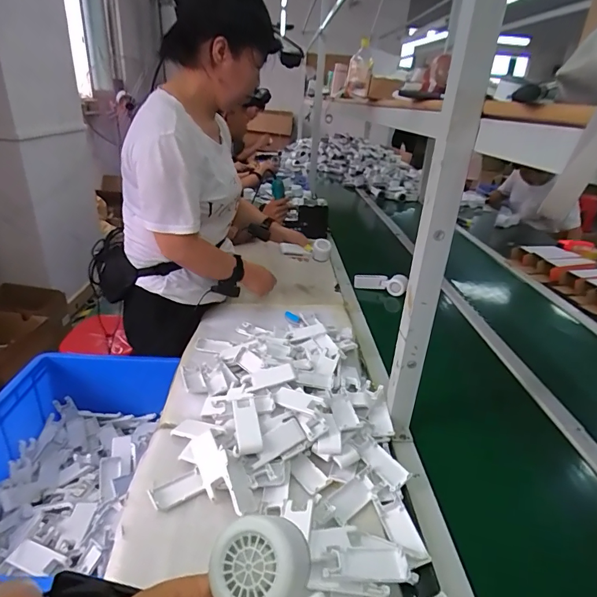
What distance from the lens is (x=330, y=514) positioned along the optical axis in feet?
1.818

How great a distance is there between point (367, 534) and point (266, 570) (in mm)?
346

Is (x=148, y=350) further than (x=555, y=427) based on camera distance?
Yes

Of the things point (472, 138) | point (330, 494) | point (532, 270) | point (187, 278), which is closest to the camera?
point (472, 138)

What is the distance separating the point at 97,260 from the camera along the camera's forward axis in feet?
3.361

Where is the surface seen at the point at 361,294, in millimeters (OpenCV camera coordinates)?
(201, -14, 1290)

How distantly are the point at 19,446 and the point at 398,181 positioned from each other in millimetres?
2273

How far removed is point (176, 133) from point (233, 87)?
0.537 ft

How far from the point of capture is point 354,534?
536 mm

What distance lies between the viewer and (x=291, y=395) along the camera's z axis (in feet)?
2.295

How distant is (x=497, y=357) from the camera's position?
3.093 ft

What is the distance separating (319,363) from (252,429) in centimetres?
23.5

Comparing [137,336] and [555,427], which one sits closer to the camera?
[555,427]

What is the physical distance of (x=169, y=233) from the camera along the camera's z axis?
0.922m

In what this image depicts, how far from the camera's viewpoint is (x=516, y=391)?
0.873 m

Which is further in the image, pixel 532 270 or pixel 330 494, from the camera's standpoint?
pixel 532 270

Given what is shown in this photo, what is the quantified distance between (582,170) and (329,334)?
0.672 metres

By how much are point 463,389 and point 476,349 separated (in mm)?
109

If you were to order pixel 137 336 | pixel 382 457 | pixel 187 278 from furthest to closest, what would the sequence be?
pixel 137 336, pixel 187 278, pixel 382 457

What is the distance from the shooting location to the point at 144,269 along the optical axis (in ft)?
3.195

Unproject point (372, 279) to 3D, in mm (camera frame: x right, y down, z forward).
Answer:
(229, -60, 1247)

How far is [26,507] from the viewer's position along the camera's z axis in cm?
74.6

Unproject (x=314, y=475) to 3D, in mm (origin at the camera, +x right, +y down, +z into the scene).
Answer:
(25, 276, 626)
